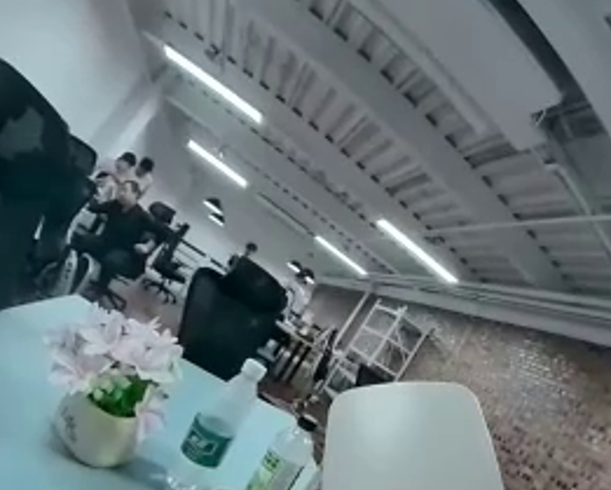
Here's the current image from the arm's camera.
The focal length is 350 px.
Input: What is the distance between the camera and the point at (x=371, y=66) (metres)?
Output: Looks like 2.781 m.
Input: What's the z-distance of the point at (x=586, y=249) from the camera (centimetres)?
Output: It's roughly 251.0 cm from the lens.
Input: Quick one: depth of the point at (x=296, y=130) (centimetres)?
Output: I'd say 424.3 cm.
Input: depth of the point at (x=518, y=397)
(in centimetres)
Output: Depth: 281.3 cm.
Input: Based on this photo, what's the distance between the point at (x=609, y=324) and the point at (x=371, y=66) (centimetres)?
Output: Around 289.8 cm.
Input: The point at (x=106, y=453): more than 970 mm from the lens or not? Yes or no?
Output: no
